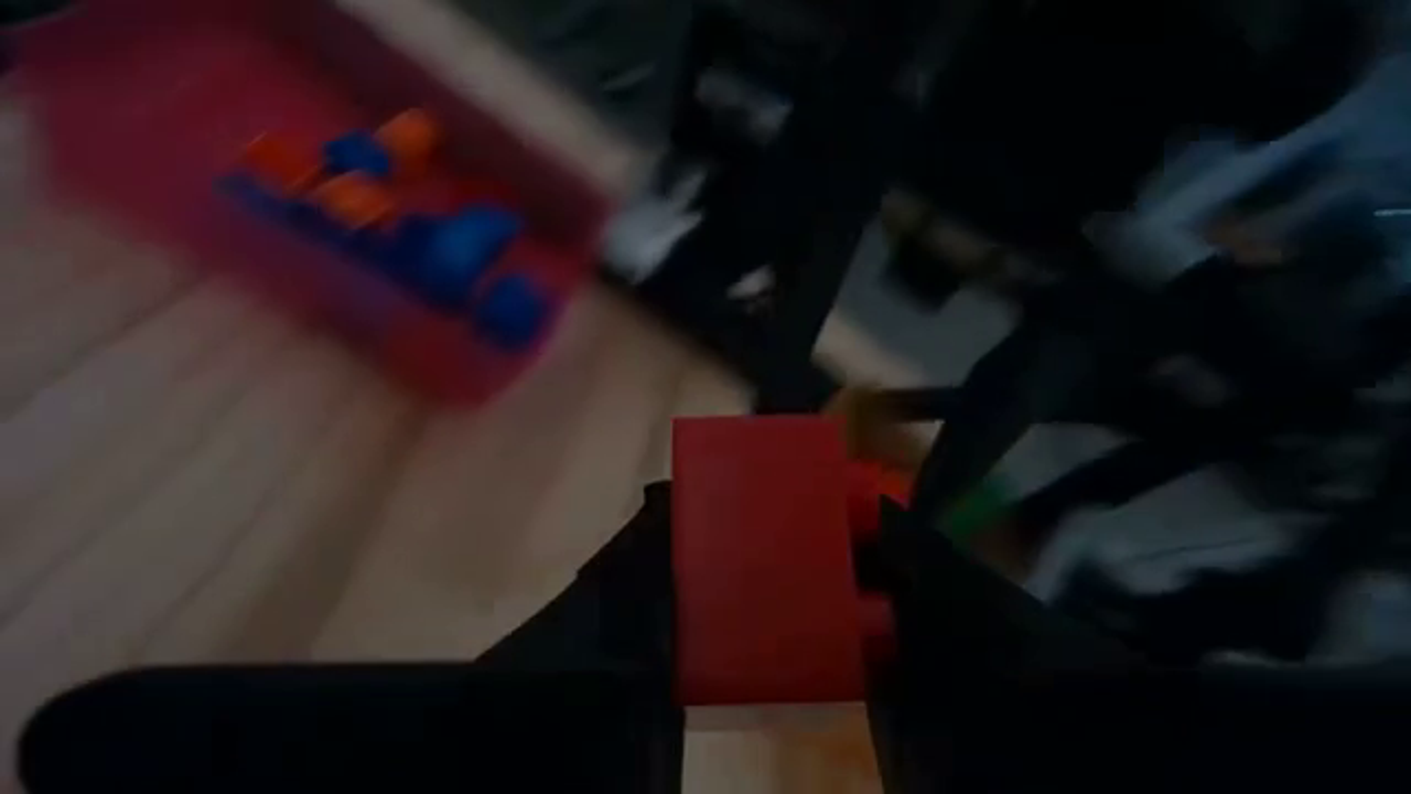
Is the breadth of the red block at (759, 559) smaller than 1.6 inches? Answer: Yep
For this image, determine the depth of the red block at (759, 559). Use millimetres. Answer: About 76 millimetres
